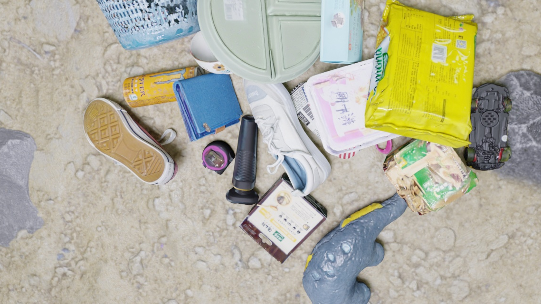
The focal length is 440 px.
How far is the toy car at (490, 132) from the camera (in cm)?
74.5
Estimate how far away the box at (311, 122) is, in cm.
78.8
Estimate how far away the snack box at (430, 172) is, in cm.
74.3
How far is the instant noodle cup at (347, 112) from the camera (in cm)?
73.4
